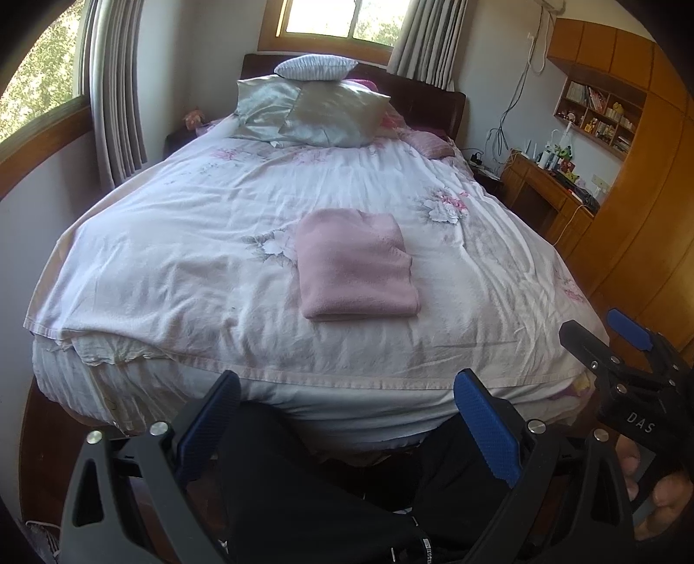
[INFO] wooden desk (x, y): [551, 191]
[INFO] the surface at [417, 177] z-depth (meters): 0.991
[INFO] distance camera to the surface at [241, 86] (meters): 0.961
